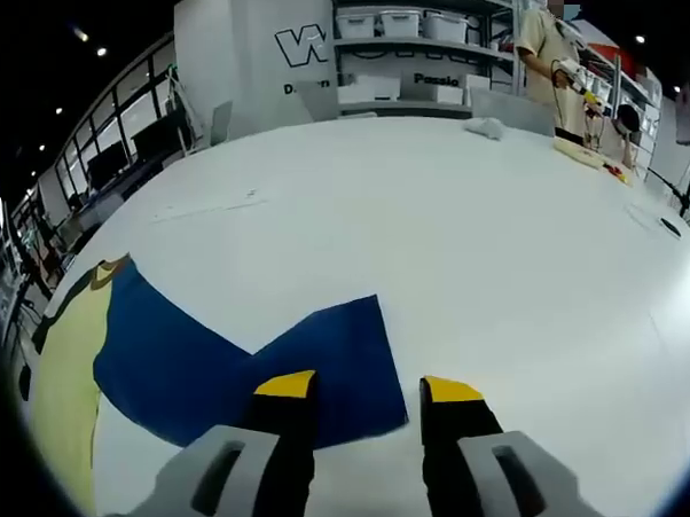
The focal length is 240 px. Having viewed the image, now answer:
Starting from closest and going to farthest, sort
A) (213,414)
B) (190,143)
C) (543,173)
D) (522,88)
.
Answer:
(213,414) → (543,173) → (522,88) → (190,143)

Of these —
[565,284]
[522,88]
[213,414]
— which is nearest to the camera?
[213,414]

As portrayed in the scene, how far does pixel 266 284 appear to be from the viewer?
7.72 inches

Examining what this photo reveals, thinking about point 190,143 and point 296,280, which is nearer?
point 296,280

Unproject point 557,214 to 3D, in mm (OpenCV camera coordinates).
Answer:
(282, -62, 227)

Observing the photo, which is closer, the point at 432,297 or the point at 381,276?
the point at 432,297

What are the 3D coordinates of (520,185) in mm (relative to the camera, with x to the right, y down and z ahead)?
(271, -118, 291)

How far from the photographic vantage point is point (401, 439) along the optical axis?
0.10 m

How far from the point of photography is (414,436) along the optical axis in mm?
98

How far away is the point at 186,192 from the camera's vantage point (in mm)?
437

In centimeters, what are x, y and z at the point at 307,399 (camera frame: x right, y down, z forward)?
(-1.5, 5.2, 7.8)

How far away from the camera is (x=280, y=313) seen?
0.563ft

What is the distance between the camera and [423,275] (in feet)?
0.60

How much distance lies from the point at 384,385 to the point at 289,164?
415mm

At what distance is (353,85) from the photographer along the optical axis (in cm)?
150.6

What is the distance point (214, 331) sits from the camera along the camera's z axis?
16.3 cm

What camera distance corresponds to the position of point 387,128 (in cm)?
58.0

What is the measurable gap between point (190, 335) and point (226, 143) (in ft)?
2.97

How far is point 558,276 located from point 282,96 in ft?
8.48

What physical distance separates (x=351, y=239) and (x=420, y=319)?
0.10m

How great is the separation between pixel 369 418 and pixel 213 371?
10.8 centimetres

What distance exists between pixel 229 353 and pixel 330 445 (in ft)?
0.30
